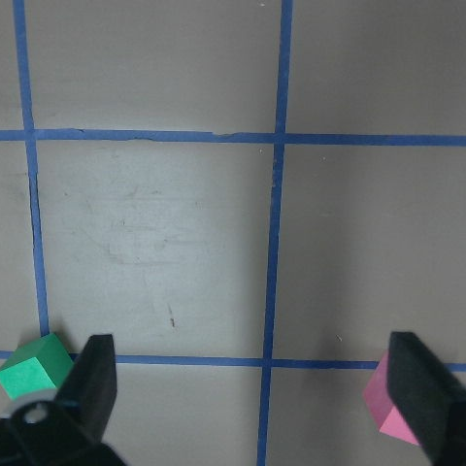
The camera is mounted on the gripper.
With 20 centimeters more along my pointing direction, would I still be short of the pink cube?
yes

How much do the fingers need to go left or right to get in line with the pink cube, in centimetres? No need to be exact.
right 15

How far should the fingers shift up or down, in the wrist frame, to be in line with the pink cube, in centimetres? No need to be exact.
down 20

